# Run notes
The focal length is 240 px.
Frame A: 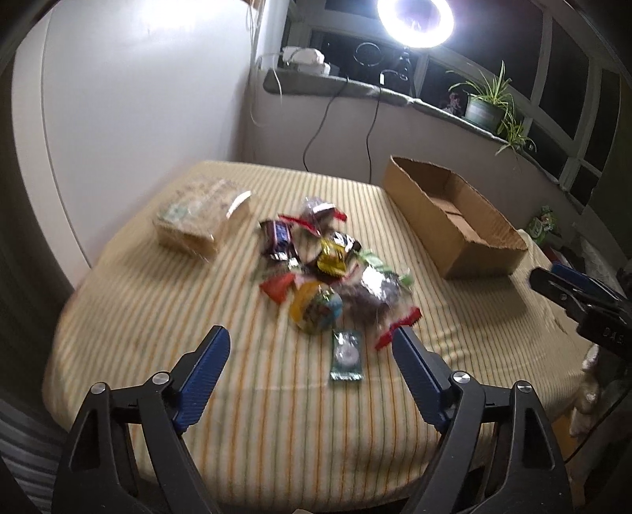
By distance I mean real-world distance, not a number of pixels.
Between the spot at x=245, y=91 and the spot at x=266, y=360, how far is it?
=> About 69.5 cm apart.
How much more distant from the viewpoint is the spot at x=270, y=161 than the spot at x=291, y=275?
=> Looks like 49.6 cm.
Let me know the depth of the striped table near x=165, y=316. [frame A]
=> Close to 17.4 cm.
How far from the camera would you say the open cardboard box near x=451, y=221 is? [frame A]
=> Maybe 25.1 cm.
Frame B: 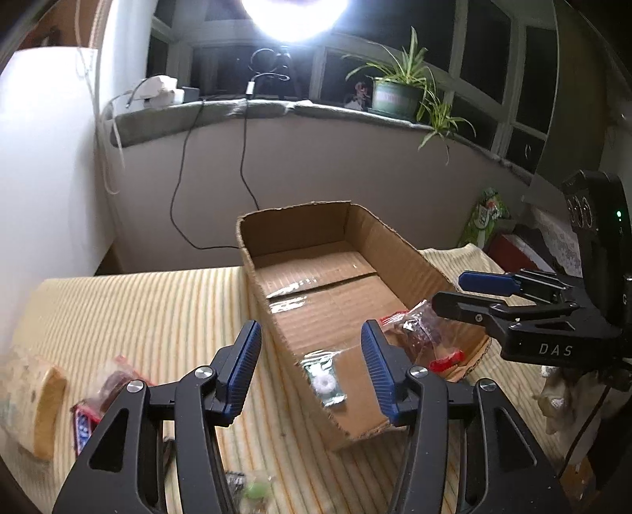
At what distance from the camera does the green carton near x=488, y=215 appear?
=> It's 68.2 cm away.
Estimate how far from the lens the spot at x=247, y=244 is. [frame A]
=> 25.7 cm from the camera.
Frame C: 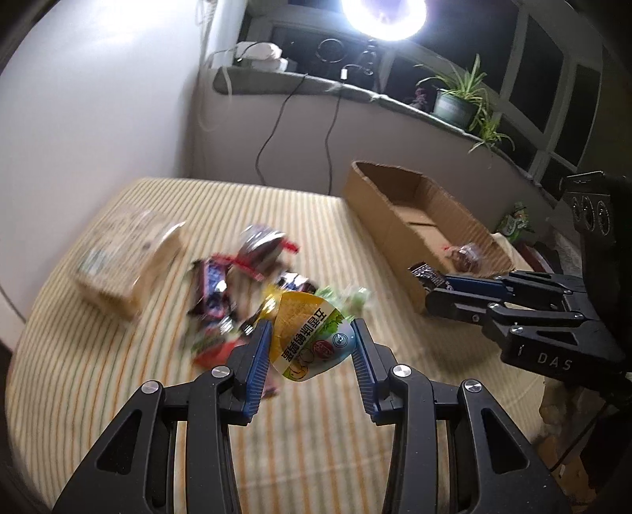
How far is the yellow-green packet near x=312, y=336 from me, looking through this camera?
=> Approximately 10.5 cm.
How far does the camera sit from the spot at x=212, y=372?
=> Close to 7.5 cm.
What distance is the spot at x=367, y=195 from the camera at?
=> It's 31.1 cm away.
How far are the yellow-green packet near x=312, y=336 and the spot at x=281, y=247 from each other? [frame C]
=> The distance is about 14.4 cm.
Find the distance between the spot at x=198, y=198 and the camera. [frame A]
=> Estimated at 24.2 cm.
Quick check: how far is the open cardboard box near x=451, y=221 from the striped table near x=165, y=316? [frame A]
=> Around 31.1 cm.
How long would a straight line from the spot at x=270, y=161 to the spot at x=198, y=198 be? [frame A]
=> About 51.9 cm, straight-line.
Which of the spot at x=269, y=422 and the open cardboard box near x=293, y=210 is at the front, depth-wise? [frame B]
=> That would be the spot at x=269, y=422.
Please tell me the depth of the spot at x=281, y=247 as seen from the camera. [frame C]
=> Depth: 23.8 cm.
